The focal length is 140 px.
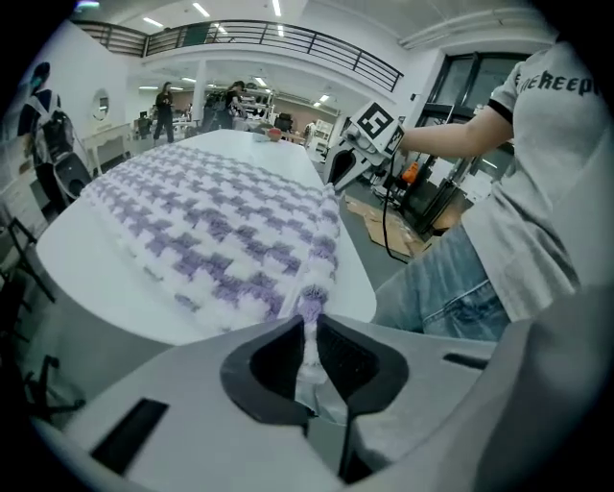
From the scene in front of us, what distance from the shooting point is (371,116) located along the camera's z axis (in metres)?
0.180

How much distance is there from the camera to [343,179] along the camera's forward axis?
27.4cm

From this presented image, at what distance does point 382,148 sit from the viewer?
0.197 metres

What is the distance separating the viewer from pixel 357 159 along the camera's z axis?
25.0 cm
